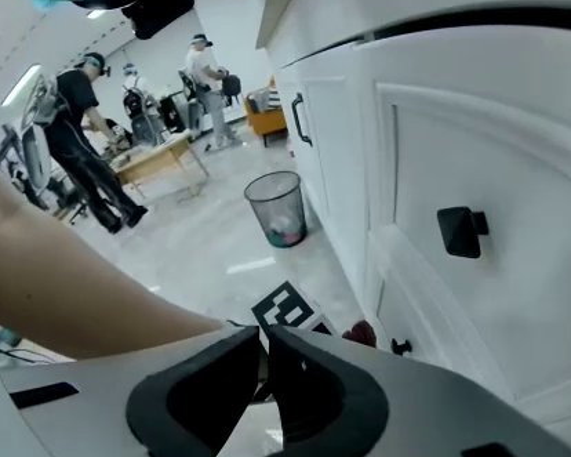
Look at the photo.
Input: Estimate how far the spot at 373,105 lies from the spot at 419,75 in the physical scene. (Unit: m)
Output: About 0.068 m
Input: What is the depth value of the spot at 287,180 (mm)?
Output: About 856 mm
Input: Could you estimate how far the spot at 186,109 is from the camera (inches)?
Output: About 130.1 in
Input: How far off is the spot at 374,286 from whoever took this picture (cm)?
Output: About 32.5 cm
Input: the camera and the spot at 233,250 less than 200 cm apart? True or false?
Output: True
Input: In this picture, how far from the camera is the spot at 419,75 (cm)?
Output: About 9.6 cm
